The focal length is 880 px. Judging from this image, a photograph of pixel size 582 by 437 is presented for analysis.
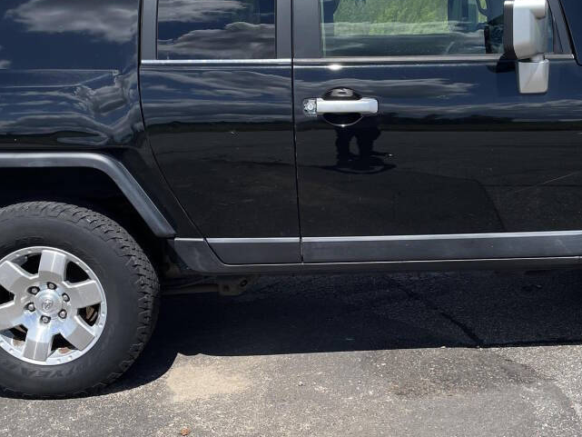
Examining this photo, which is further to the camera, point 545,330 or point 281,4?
point 545,330

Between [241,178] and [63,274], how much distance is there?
2.83 feet

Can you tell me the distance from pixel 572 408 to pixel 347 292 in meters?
1.81

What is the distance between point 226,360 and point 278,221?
887mm

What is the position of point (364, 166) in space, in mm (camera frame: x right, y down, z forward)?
(308, -216, 3650)

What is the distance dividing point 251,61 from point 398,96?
0.62 m

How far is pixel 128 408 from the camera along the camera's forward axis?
3.85 meters

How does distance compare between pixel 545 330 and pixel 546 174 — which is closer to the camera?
pixel 546 174

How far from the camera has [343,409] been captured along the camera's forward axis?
146 inches

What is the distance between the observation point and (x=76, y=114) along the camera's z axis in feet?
12.0

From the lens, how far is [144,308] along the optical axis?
12.6ft

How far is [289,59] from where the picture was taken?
3620 millimetres

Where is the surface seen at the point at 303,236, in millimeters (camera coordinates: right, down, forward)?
(57, 78, 3811)

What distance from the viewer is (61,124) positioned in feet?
12.0

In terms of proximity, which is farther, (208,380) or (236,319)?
(236,319)

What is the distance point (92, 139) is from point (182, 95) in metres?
0.41

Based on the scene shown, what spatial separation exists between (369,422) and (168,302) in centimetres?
209

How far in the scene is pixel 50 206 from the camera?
384 centimetres

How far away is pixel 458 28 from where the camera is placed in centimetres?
370

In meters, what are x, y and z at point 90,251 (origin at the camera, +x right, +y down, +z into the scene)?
(-0.84, 0.14, 3.77)

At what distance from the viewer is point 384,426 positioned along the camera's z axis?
3.52m
